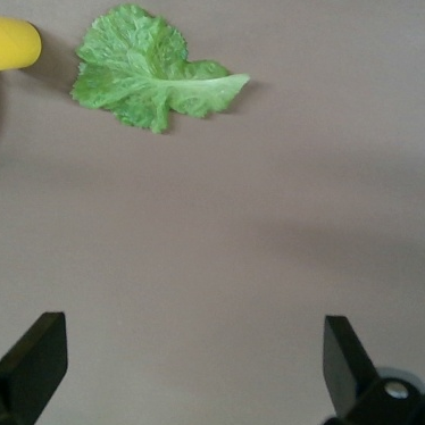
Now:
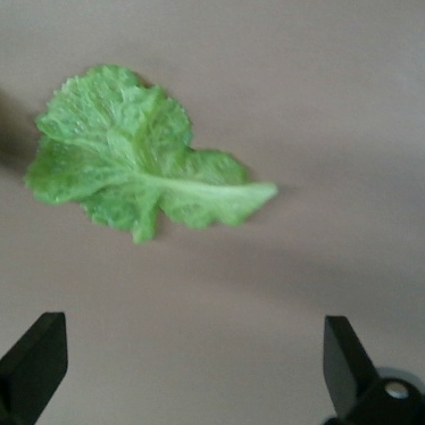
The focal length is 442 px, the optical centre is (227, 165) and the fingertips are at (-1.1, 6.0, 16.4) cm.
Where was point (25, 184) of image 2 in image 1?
[73, 96]
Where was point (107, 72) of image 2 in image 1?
[123, 10]
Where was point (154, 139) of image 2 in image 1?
[160, 56]
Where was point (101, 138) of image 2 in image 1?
[123, 58]
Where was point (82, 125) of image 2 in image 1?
[109, 50]
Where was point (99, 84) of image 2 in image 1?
[118, 20]
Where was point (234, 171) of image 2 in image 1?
[220, 72]
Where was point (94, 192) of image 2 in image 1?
[122, 98]
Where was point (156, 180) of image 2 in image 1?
[164, 82]
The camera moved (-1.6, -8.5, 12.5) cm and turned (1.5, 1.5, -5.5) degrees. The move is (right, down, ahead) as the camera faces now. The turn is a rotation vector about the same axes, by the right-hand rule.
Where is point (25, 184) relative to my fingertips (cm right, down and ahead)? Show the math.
Match in image 1: (73, 96)
Lens distortion: small
Without the rotation = (73, 96) rotated by (-1.5, -1.5, 5.5) degrees = (67, 92)
Shift in y = 92 - 184 = -92 px
Pixels from centre = 92 - 165 = -73 px
Depth = (focal length · move down - pixels from centre · move ahead) / shift = (442 · (-8.5) - (-73) · 12.5) / (-92) = (-3757 - (-912.5)) / (-92) = -2844.5 / (-92) = 30.9 cm
Right of the camera = (x - centre x) · depth / focal length = (25 - 227) · 30.9 / 442 = -14.1 cm
Down from the camera = (y - centre y) · depth / focal length = (184 - 165) · 30.9 / 442 = 1.3 cm
From the fingertips = (right, down, depth) - fingertips = (-14.1, 1.3, 30.9) - (-1.1, 6.0, 16.4) = (-13.0, -4.7, 14.5) cm
Is that point where the fingertips would close? no
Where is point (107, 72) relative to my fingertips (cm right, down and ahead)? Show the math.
Match in image 1: (123, 10)
Lens distortion: small
Without the rotation = (123, 10) rotated by (-1.5, -1.5, 5.5) degrees = (127, 12)
Shift in y = 12 - 72 = -60 px
Pixels from centre = 12 - 165 = -153 px
Depth = (focal length · move down - pixels from centre · move ahead) / shift = (442 · (-8.5) - (-153) · 12.5) / (-60) = (-3757 - (-1912.5)) / (-60) = -1844.5 / (-60) = 30.7 cm
Right of the camera = (x - centre x) · depth / focal length = (107 - 227) · 30.7 / 442 = -8.3 cm
Down from the camera = (y - centre y) · depth / focal length = (72 - 165) · 30.7 / 442 = -6.5 cm
From the fingertips = (right, down, depth) - fingertips = (-8.3, -6.5, 30.7) - (-1.1, 6.0, 16.4) = (-7.2, -12.5, 14.3) cm
Is that point where the fingertips would close? no
